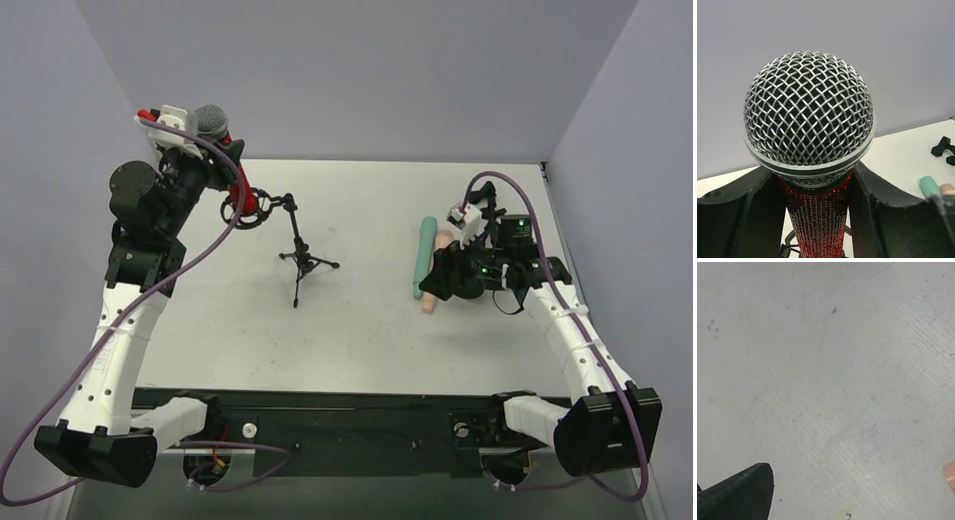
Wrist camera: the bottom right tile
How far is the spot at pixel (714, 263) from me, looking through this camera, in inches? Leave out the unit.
17.2
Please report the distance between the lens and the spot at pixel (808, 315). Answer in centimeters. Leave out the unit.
37.7
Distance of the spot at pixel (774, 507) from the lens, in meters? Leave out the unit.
0.356
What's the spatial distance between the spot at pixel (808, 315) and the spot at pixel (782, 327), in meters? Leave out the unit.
0.029
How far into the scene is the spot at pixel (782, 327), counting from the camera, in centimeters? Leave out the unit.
38.7
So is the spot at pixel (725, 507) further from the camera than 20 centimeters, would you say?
no
